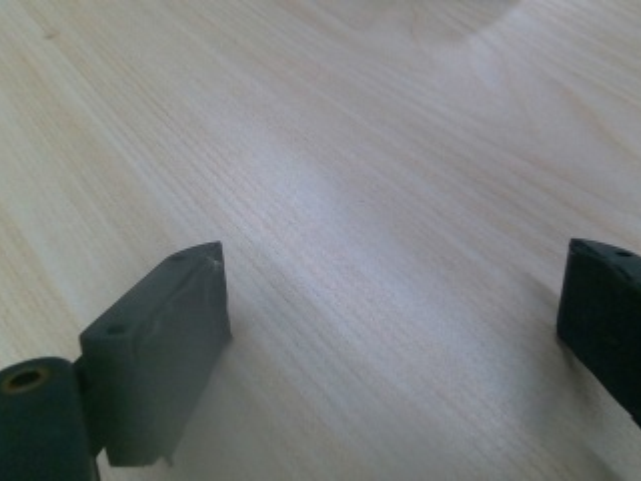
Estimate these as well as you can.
At what distance from the camera does point 101,41 appear?

about 16.3 centimeters

Estimate the distance between the camera and point 283,167.

about 12.8 centimeters

Report the depth value at point 445,251.

about 11.0 centimeters

From the camera, how far is point 341,89?

about 14.2 centimeters

Point 231,221 vs point 637,367: how much deeper into the scene is the first?

about 5.3 centimeters

How far does point 359,351 lie from the point of view of this shot?

about 10.0 centimeters

